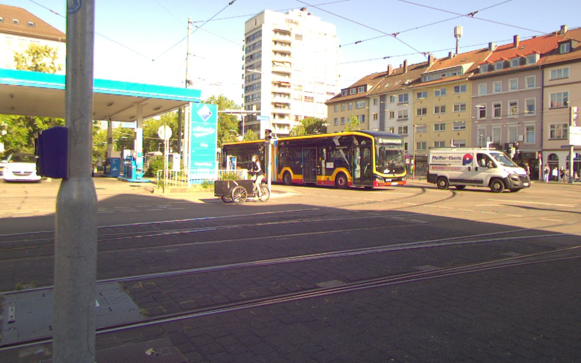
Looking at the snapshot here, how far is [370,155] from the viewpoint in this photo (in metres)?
25.0

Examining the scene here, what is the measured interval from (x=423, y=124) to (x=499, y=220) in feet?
211

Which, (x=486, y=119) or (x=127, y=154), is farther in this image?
(x=486, y=119)

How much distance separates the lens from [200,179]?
61.2 ft

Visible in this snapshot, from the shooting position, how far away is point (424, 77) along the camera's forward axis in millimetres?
71851

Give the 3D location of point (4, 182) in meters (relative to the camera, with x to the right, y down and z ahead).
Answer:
(-13.06, 0.05, 18.40)

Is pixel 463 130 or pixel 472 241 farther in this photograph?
pixel 463 130

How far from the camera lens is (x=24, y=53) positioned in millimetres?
52892

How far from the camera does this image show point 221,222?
29.8 ft

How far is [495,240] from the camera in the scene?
778 centimetres

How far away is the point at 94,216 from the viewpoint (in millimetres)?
9781

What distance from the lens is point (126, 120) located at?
40.8 meters

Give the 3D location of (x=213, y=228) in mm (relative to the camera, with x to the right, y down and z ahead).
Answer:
(-1487, 860, 8043)

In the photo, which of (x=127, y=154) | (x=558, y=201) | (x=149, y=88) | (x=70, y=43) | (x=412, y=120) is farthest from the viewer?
(x=412, y=120)

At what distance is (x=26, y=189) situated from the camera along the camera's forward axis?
53.0 ft

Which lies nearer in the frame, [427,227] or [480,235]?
[480,235]

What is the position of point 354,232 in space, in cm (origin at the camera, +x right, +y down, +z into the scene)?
(118, 91, 812)

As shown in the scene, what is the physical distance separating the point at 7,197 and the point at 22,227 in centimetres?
730

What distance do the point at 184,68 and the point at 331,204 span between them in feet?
73.7

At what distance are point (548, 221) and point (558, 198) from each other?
784cm

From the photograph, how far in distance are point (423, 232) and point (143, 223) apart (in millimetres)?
5550

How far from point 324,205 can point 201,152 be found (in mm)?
8642

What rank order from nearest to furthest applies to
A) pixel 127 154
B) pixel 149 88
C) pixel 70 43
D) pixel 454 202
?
pixel 70 43 → pixel 454 202 → pixel 149 88 → pixel 127 154
